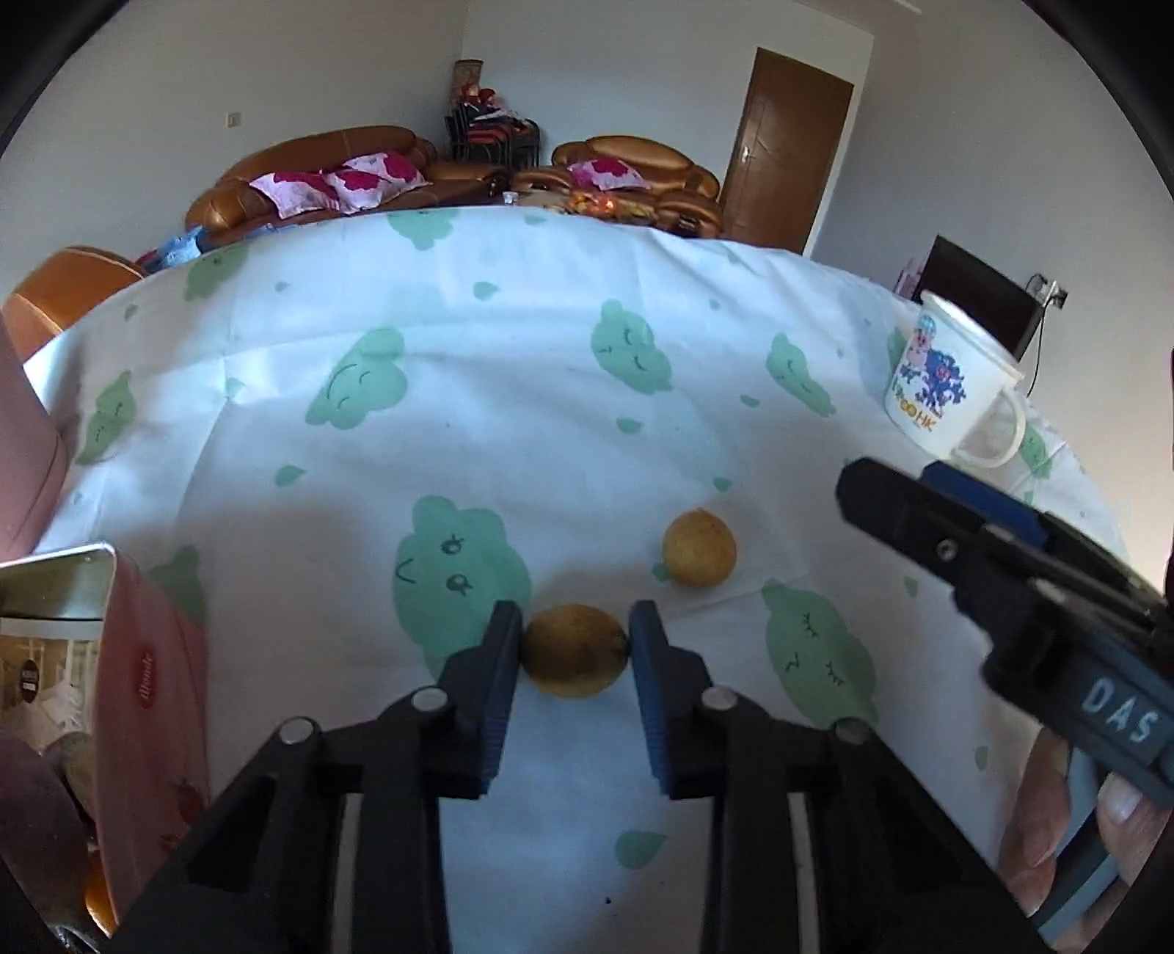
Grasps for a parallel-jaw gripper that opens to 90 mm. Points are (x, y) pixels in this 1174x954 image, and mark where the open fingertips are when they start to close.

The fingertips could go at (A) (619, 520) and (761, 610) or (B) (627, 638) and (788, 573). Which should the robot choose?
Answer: A

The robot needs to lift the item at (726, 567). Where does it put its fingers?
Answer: [[634, 524], [751, 597]]

